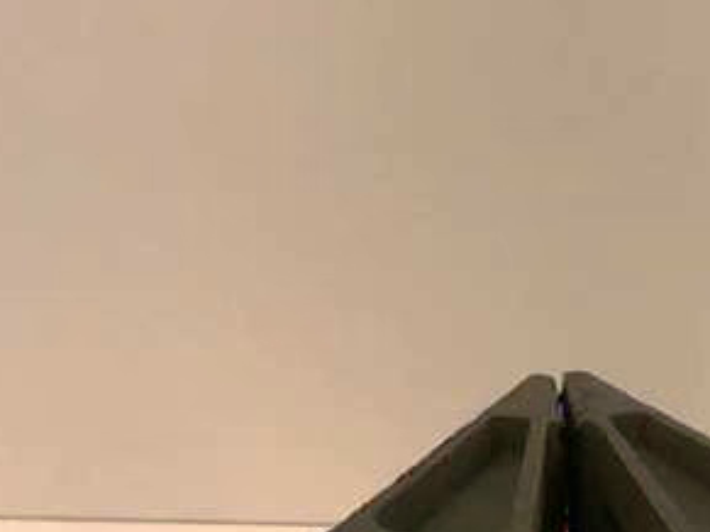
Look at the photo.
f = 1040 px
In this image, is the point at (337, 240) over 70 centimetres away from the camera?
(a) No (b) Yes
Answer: (a) No
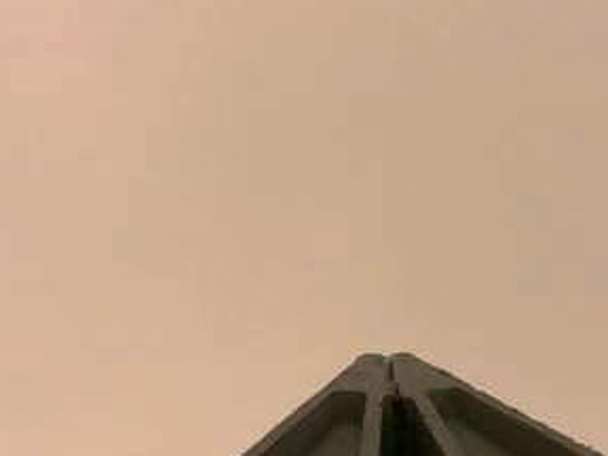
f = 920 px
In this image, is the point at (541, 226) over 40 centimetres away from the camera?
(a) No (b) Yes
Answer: (b) Yes
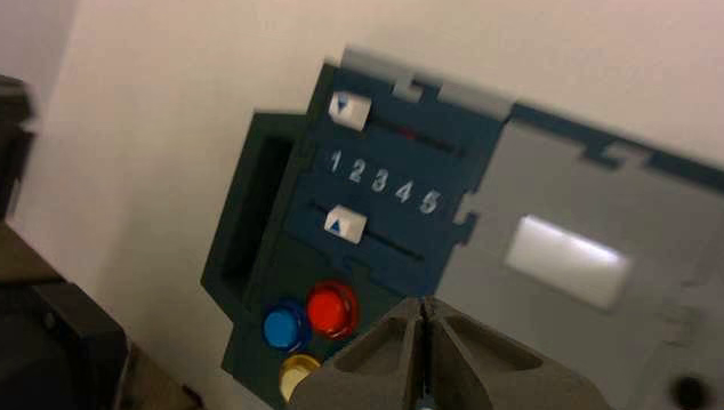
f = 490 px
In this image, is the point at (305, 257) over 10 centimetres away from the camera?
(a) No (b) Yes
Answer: (b) Yes
